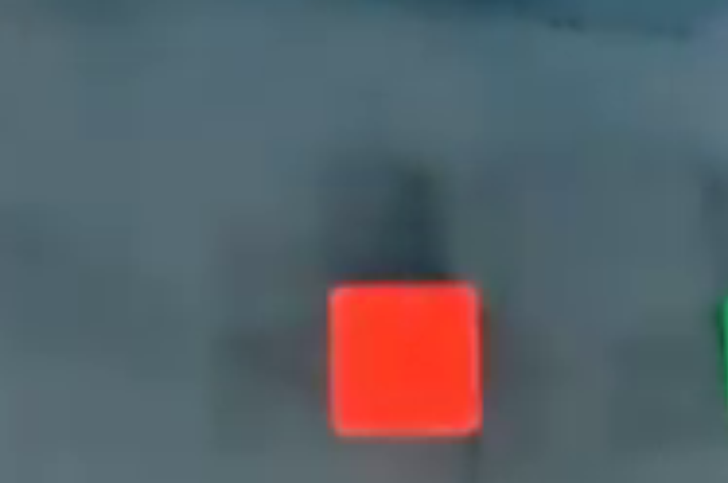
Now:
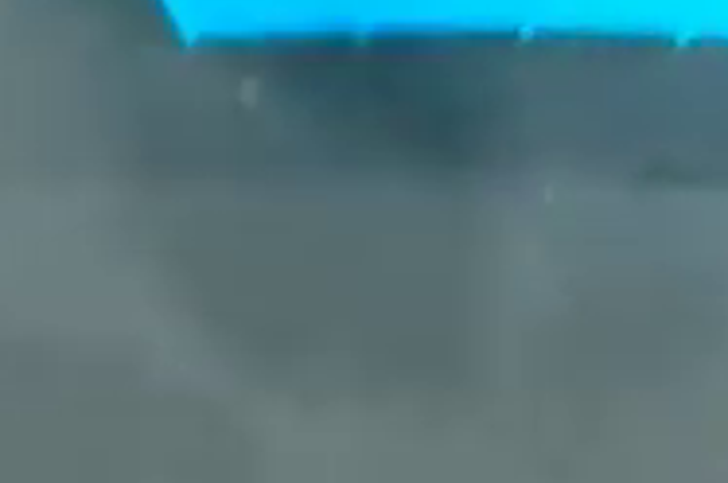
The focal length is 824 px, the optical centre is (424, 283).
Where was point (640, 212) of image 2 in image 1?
[556, 52]
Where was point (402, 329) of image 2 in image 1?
[370, 130]
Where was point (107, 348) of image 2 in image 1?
[143, 144]
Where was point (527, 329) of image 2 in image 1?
[464, 133]
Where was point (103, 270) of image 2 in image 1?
[142, 86]
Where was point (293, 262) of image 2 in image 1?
[289, 80]
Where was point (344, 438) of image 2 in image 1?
[323, 210]
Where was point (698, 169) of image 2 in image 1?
[605, 23]
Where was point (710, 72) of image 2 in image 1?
out of view
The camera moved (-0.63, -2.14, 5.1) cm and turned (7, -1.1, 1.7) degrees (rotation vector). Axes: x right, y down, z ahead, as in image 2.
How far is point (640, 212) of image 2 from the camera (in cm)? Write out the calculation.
In image 1: (556, 52)
Lens distortion: too large to triangulate
Estimated depth ≈ 16.0 cm
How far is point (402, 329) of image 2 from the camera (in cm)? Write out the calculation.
In image 1: (370, 130)
Lens distortion: small
With the camera's turn undone = (370, 130) rotated by (-7, 1.1, -1.7) degrees = (384, 234)
Disparity in y = 234 − 329 = -95 px
Pixels from centre = 234 − 283 = -49 px
Depth = (focal length × move down − pixels from centre × move ahead) ÷ disparity = (824 × (-2.14) − (-49) × 5.1) ÷ (-95) = (-1763.36 − (-249.9)) ÷ (-95) = -1513.46 ÷ (-95) = 15.9 cm
